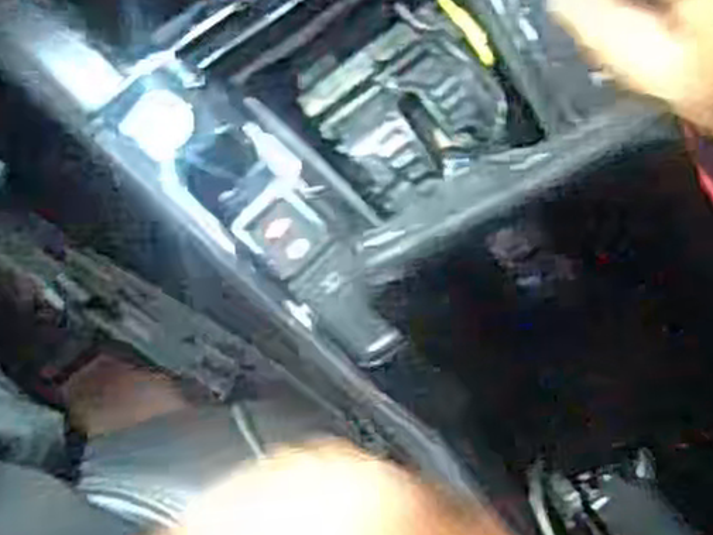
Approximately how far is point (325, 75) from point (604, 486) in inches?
9.00

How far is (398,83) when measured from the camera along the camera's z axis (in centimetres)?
47.4

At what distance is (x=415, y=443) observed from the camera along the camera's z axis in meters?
0.433

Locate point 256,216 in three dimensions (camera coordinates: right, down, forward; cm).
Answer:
(-3.8, -2.1, 43.5)

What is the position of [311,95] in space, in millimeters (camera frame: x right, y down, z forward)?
(-19, -78, 482)

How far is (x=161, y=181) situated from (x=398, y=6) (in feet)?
0.432

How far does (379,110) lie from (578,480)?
192 millimetres

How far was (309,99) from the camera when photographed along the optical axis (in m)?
0.482

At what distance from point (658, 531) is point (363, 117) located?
23.5 cm

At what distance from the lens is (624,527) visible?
1.546 ft

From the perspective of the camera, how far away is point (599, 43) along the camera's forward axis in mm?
315

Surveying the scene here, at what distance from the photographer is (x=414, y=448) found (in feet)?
1.423

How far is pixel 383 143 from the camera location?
47.1 cm

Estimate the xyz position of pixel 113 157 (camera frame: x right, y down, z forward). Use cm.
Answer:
(-9.3, -4.4, 43.9)

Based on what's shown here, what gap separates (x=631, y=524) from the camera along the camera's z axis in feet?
1.544

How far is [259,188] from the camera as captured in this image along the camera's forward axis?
1.438 ft

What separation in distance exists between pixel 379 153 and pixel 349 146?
0.016m
